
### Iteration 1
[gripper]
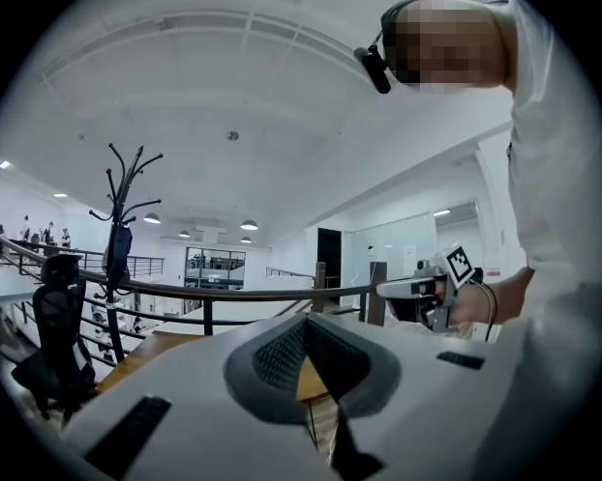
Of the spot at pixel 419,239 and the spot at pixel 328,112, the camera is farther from the spot at pixel 419,239.
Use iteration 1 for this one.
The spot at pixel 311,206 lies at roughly 10.4 ft from the camera.

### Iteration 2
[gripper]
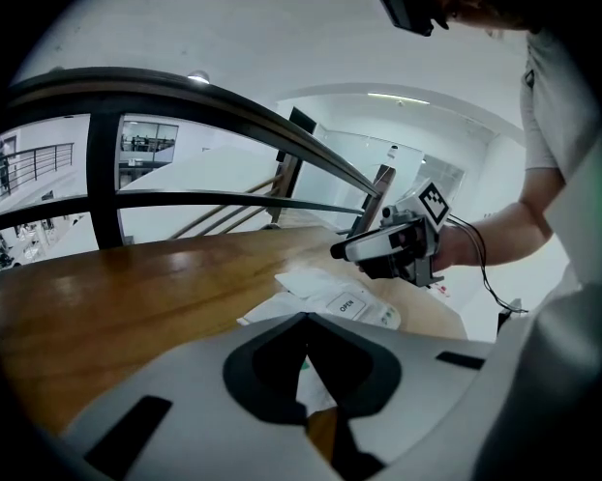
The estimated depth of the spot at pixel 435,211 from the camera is 0.5 ft.
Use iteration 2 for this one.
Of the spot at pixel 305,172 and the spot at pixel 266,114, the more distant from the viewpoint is the spot at pixel 305,172.

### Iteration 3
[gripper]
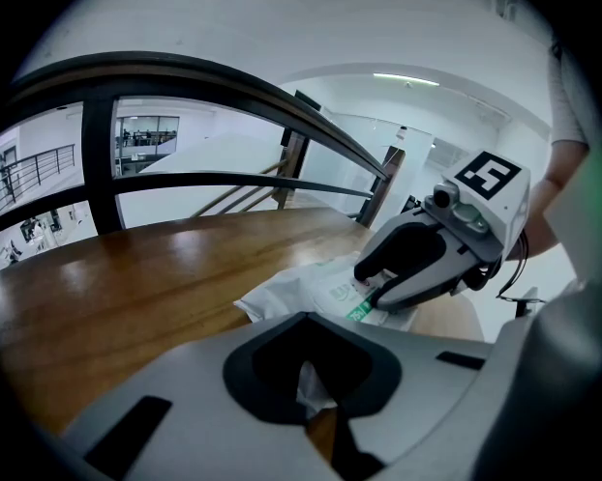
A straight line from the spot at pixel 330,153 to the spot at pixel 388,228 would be 12.8 ft long.
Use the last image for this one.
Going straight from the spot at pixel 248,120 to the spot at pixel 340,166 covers 7.6 ft.
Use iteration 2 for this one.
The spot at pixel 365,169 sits 10.1 ft from the camera.
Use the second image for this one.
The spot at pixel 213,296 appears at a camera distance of 0.5 ft.
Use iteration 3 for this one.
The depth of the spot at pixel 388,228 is 0.5 ft.
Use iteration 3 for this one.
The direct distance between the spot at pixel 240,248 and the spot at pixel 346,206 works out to 12.2 ft.
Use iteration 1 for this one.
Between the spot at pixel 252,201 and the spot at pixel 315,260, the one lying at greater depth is the spot at pixel 252,201.
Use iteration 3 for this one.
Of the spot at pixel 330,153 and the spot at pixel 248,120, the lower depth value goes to the spot at pixel 248,120.
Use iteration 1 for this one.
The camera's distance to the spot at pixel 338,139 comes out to 7.7 ft.
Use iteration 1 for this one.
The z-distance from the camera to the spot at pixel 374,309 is 4.7 ft.
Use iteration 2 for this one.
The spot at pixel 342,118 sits 10.2 ft from the camera.
